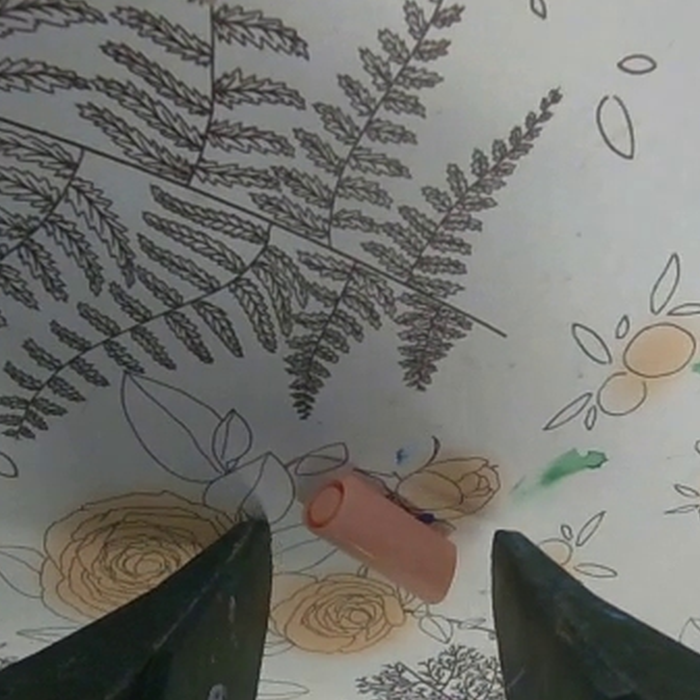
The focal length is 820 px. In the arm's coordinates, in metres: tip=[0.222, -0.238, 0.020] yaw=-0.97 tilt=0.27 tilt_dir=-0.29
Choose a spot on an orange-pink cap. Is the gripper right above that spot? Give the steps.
Orange-pink cap: pixel (347, 512)
Going straight down, the gripper lands at: (377, 544)
Offset right in the image ≈ -0.005 m
Offset up in the image ≈ 0.010 m
Image right, in the arm's axes = (cos(yaw), sin(yaw)) = (cos(-0.97), sin(-0.97)) = (0.565, -0.825)
Image up, in the arm's axes = (-sin(yaw), cos(yaw)) = (0.825, 0.565)
Move = offset right · image right + offset up · image up = -0.005 · (0.565, -0.825) + 0.010 · (0.825, 0.565) = (0.005, 0.010) m
New position = tip + move = (0.222, -0.238) + (0.005, 0.010) = (0.227, -0.228) m
Distance to move = √(0.005² + 0.010²) = 0.011 m
Lined up (within 0.02 m)? 0.011 < 0.02, so yes
